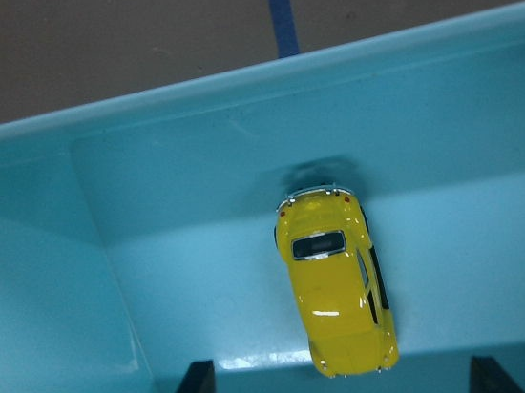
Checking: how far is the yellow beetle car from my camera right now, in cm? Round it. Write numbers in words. Twenty centimetres.
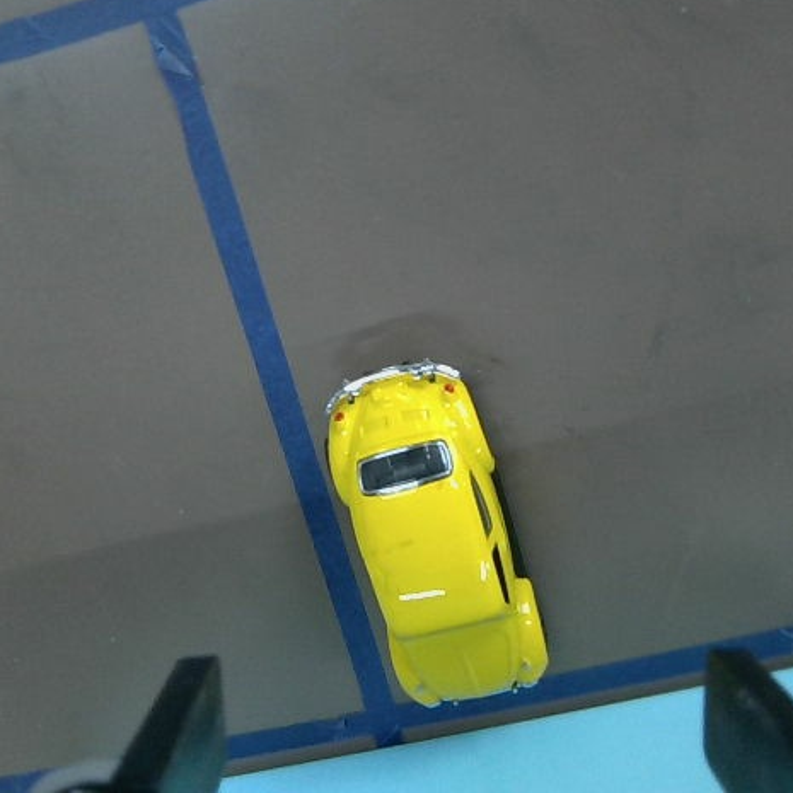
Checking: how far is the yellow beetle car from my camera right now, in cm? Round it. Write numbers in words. Twenty-one centimetres.
